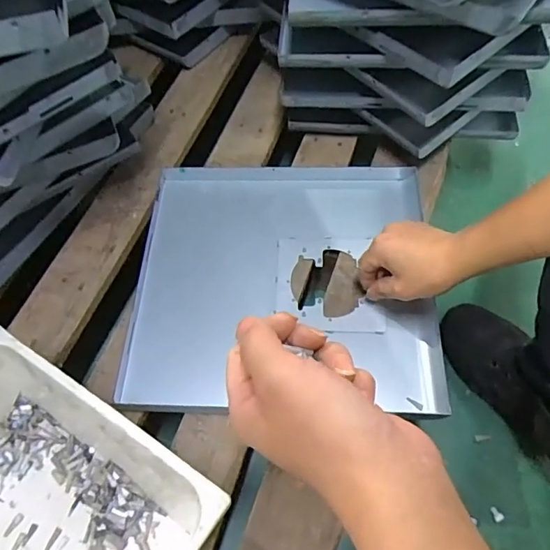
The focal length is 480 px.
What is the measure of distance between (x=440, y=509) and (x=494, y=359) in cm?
43.3

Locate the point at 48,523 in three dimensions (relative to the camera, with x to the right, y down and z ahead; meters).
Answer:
(-0.211, 0.231, 0.442)

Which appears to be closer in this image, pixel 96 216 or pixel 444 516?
pixel 444 516

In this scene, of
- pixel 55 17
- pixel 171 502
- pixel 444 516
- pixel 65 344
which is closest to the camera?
pixel 444 516

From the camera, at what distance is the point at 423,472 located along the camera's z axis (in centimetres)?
20.5

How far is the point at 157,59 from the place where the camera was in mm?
778

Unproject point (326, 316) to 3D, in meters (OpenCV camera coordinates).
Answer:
(0.059, 0.048, 0.551)

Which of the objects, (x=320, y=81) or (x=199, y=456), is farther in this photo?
(x=320, y=81)

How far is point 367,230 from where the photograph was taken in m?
0.61

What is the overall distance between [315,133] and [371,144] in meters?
0.08

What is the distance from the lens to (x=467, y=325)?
614mm

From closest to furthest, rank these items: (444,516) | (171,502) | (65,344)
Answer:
(444,516)
(171,502)
(65,344)

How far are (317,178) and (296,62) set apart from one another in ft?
0.48

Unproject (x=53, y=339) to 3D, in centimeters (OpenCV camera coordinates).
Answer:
(-25.5, 7.4, 54.7)

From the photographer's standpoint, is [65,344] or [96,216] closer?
[65,344]

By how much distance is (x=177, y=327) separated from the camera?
550 mm

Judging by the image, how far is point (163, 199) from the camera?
62.9 cm

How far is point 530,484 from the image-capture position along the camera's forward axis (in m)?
0.56

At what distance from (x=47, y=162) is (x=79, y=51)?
157 millimetres

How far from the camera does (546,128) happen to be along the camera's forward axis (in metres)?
0.80

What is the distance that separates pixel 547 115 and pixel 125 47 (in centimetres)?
71.0

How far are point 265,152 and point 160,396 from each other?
1.242 feet

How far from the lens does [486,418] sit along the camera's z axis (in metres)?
0.59
